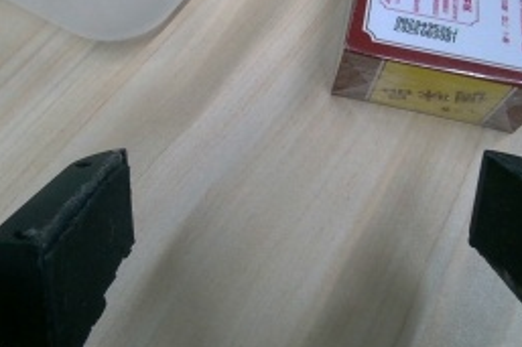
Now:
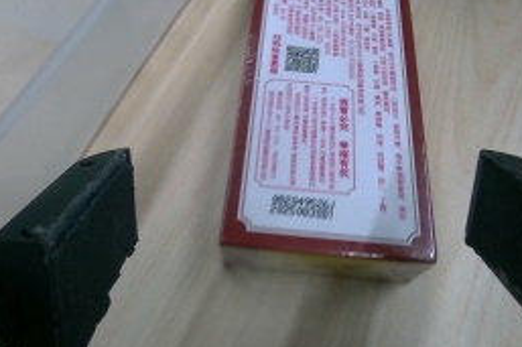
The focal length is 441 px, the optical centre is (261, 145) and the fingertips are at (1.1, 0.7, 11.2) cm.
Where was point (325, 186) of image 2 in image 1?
[449, 16]
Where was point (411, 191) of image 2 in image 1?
out of view
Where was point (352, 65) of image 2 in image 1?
out of view
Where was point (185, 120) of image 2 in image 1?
out of view
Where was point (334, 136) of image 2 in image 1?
out of view
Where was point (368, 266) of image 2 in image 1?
[482, 98]
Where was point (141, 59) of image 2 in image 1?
out of view
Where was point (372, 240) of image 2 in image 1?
[494, 64]
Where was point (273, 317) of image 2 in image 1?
[376, 144]
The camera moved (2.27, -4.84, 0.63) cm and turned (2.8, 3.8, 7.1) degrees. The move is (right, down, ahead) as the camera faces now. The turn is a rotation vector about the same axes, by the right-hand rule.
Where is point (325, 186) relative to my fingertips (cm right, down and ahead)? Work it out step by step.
Same point in image 1: (449, 16)
Lens distortion: small
With the camera's turn undone = (449, 16) rotated by (-2.8, -3.8, -7.1) degrees = (398, 22)
Disparity in y = 22 - 186 = -164 px
Pixels from centre = 22 - 145 = -123 px
Depth = (focal length * move down - pixels from centre * move ahead) / disparity = (441 * (-4.84) - (-123) * 0.63) / (-164) = (-2134.44 - (-77.49)) / (-164) = -2056.95 / (-164) = 12.5 cm
Right of the camera = (x - centre x) * depth / focal length = (325 - 261) * 12.5 / 441 = 1.8 cm
Down from the camera = (y - centre y) * depth / focal length = (186 - 145) * 12.5 / 441 = 1.2 cm
Offset = (right, down, depth) - fingertips = (1.8, 1.2, 12.5) - (1.1, 0.7, 11.2) = (0.7, 0.5, 1.3) cm
Would closing now pinch that exact spot? maybe
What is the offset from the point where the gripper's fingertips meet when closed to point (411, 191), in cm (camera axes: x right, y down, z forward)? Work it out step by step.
Same point in image 1: out of view, so can't triangulate
Depth by eye: about 12.4 cm
Right of the camera = (x - centre x) * depth / focal length = (411 - 261) * 12.4 / 441 = 4.2 cm
Down from the camera = (y - centre y) * depth / focal length = (191 - 145) * 12.4 / 441 = 1.3 cm
Offset = (right, down, depth) - fingertips = (4.2, 1.3, 12.4) - (1.1, 0.7, 11.2) = (3.1, 0.6, 1.2) cm
Would closing now pinch that exact spot? maybe
